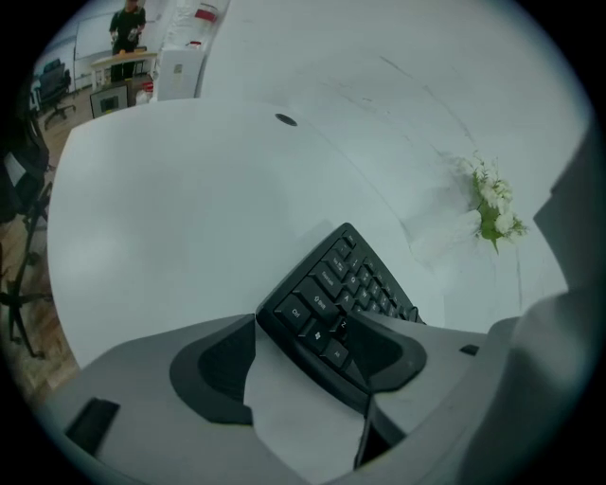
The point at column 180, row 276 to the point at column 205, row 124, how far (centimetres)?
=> 25.5 cm.
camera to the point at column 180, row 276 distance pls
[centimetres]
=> 8.7 cm.
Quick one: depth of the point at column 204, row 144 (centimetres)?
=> 15.4 cm.
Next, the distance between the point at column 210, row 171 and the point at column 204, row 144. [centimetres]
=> 6.4 cm.
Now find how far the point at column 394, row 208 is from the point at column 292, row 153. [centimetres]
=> 34.9 cm.
